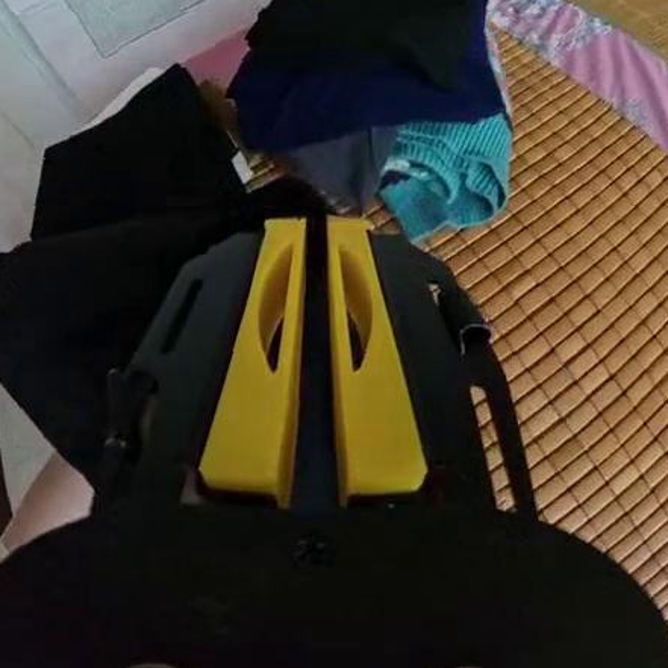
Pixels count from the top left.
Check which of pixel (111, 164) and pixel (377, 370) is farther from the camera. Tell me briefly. Pixel (111, 164).
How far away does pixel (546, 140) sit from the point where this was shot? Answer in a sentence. That's 51.4 centimetres.
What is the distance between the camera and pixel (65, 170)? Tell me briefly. Maybe 49.6 centimetres.
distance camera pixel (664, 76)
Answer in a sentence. The camera is 51.8 centimetres from pixel (664, 76).
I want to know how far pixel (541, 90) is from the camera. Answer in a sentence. I'd estimate 53.8 centimetres.
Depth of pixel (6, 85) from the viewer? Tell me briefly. Depth: 67.3 centimetres.
